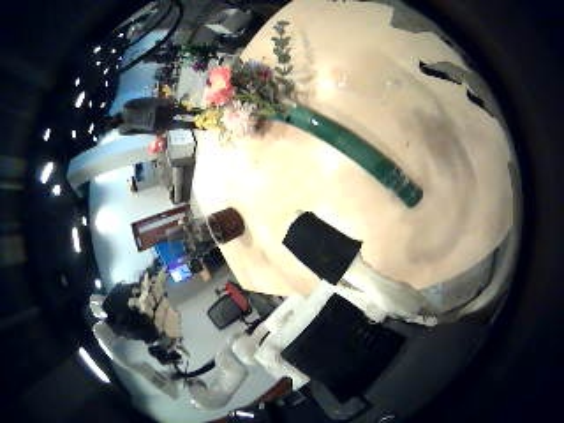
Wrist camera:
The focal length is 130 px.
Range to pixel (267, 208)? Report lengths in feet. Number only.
1.2
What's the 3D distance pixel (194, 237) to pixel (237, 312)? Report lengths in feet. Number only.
6.8
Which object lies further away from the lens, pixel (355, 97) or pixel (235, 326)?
pixel (235, 326)
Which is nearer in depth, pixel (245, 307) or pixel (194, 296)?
pixel (245, 307)
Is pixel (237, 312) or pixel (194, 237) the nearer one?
pixel (194, 237)
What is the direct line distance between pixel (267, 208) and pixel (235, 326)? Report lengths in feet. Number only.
7.2
